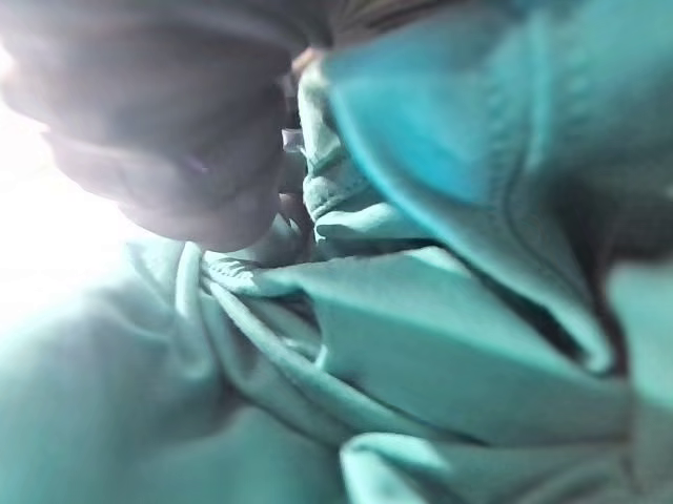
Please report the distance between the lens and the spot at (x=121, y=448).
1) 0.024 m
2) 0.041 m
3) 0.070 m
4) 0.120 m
3

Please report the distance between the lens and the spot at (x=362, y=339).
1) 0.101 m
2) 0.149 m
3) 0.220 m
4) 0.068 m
4

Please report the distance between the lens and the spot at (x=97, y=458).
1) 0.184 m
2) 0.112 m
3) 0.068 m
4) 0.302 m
3

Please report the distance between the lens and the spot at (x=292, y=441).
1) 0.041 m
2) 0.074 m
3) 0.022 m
2

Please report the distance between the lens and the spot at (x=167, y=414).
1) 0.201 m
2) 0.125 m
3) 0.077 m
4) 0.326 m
3

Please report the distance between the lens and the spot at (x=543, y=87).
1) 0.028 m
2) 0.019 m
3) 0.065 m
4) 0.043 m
4

